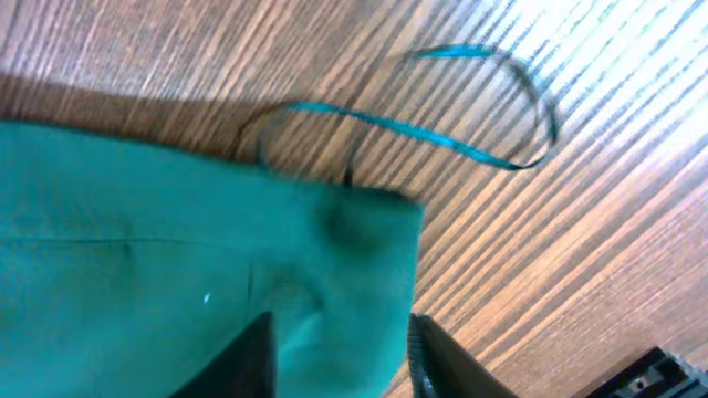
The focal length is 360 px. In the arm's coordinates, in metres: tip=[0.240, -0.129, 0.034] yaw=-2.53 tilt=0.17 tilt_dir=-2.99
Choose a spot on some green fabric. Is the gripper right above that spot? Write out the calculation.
Green fabric: pixel (163, 241)
Where the gripper would land: (334, 243)
Offset right in the picture ≈ -0.058 m
Offset up in the picture ≈ 0.005 m
Picture right, in the arm's axes = (cos(yaw), sin(yaw)) = (cos(-2.53), sin(-2.53)) = (-0.819, -0.574)
Picture up, in the arm's axes = (-sin(yaw), cos(yaw)) = (0.574, -0.819)
Move = offset right × picture right + offset up × picture up = -0.058 × (-0.819, -0.574) + 0.005 × (0.574, -0.819) = (0.050, 0.029) m
Goal = tip + move = (0.240, -0.129) + (0.050, 0.029) = (0.290, -0.100) m
Length of the move = √(0.050² + 0.029²) = 0.058 m
Lined up (within 0.02 m)? 0.058 ≥ 0.02, so no
